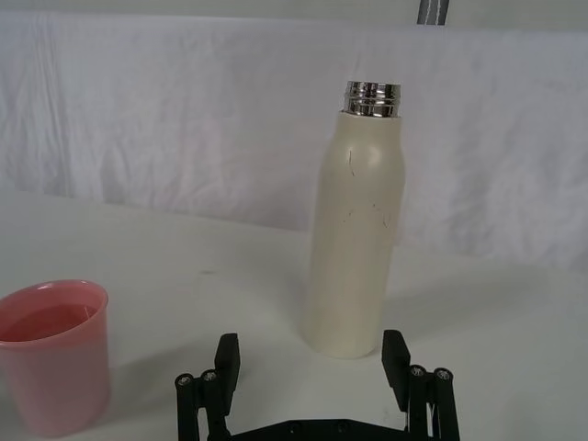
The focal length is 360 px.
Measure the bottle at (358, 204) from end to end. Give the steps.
Real span ≈ 22.5 cm
Endpoints: (340, 357), (373, 83)
Span in the image = sqrt((373 - 340)^2 + (357 - 83)^2) = 276 px
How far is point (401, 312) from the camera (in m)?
0.394
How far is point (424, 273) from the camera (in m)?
0.481
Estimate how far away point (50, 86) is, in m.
0.642
